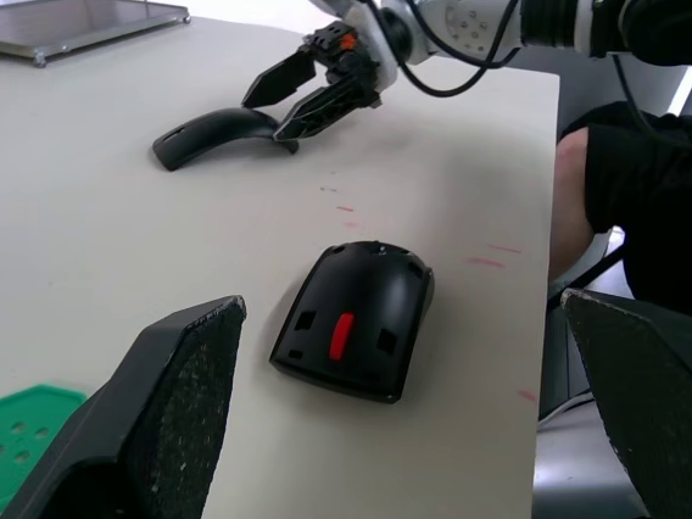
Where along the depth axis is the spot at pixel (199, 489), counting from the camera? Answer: Around 3.0 in
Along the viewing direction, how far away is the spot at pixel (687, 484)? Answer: Around 2.5 in
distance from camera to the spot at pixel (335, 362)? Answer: Around 7.5 in
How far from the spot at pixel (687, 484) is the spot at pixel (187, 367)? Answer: Around 2.9 in
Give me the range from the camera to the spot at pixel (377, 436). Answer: Around 7.4 in
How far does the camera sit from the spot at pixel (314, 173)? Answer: Around 14.4 in
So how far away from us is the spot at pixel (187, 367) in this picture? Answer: Around 2.9 in
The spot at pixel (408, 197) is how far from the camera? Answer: Around 13.5 in
